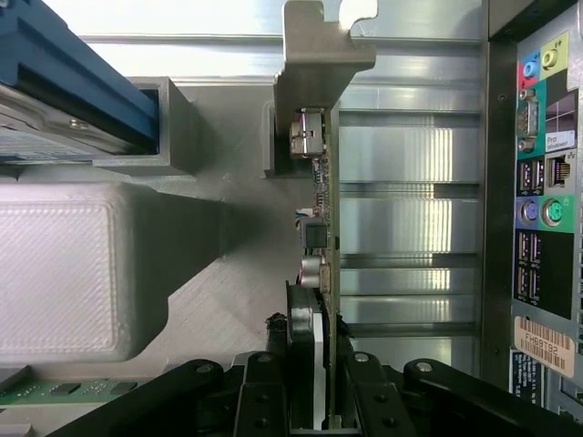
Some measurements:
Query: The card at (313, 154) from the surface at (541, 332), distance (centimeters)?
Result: 14.0 cm
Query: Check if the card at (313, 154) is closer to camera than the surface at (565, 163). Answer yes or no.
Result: yes
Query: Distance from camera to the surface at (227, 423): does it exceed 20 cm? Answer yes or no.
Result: no
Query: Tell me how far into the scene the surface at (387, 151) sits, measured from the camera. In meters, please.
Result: 0.200 m
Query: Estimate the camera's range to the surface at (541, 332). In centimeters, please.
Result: 16.7 cm
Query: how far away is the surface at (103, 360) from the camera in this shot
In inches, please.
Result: 2.2 in
